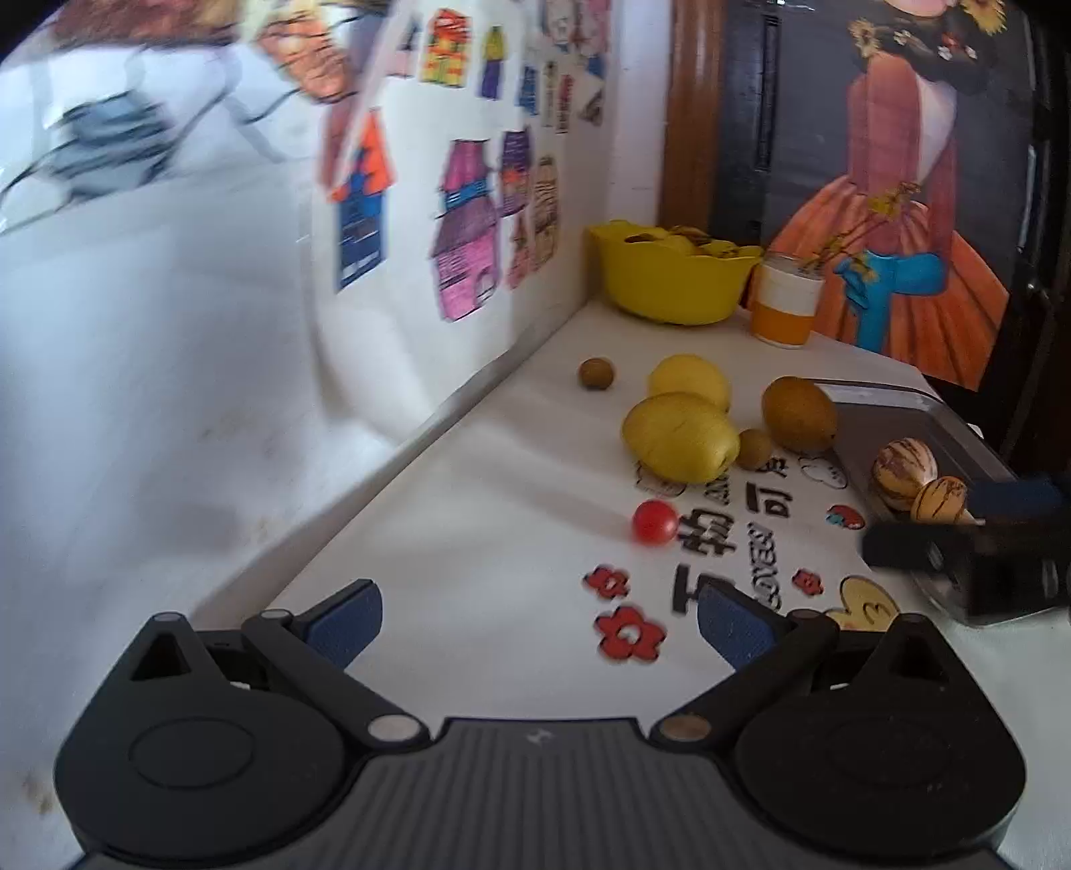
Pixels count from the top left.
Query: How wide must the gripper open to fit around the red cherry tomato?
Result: about 0.025 m
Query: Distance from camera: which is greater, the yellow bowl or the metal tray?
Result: the yellow bowl
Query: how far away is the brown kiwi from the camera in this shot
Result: about 0.311 m
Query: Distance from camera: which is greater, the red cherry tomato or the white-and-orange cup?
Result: the white-and-orange cup
